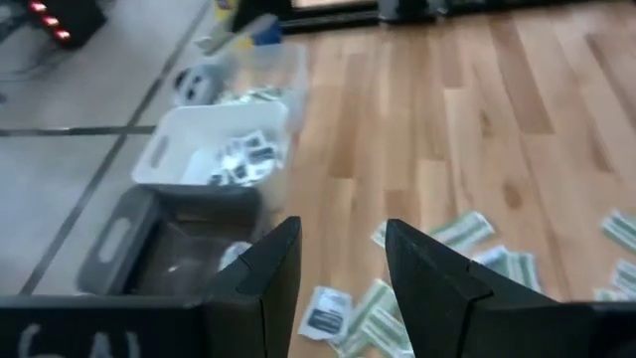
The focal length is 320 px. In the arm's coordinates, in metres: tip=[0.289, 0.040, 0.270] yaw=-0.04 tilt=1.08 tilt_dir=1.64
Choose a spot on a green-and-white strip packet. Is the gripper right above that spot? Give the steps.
Green-and-white strip packet: pixel (619, 223)
Where the gripper would land: below the image
Error right in the image ≈ 0.267 m
Error up in the image ≈ 0.136 m
Image right, in the arm's axes = (cos(yaw), sin(yaw)) = (cos(-0.04), sin(-0.04)) = (0.999, -0.040)
Image up, in the arm's axes = (-sin(yaw), cos(yaw)) = (0.040, 0.999)
Move = error right · image right + error up · image up = 0.267 · (0.999, -0.040) + 0.136 · (0.040, 0.999) = (0.272, 0.125) m
Target = tip + move = (0.289, 0.040) + (0.272, 0.125) = (0.561, 0.165) m
Distance to move = √(0.272² + 0.125²) = 0.299 m
Lined up (within 0.02 m)? 0.299 ≥ 0.02, so no
